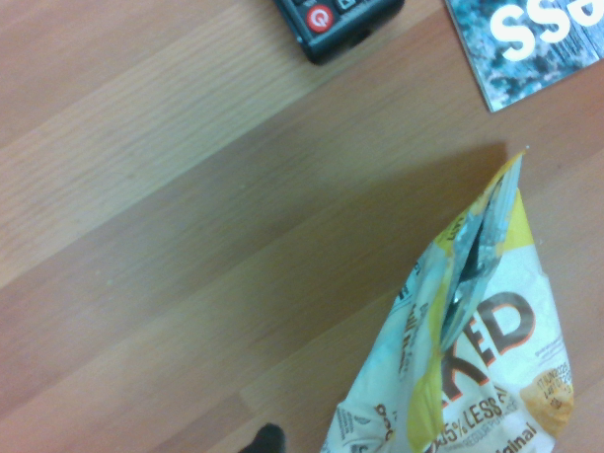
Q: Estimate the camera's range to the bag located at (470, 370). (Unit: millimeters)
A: 232 millimeters.
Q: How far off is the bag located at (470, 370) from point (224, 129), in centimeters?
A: 13 centimeters.
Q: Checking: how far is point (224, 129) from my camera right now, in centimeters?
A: 24 centimeters.
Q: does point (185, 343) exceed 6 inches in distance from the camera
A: Yes.
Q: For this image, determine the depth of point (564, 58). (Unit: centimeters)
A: 25 centimeters.
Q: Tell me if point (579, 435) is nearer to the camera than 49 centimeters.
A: Yes.
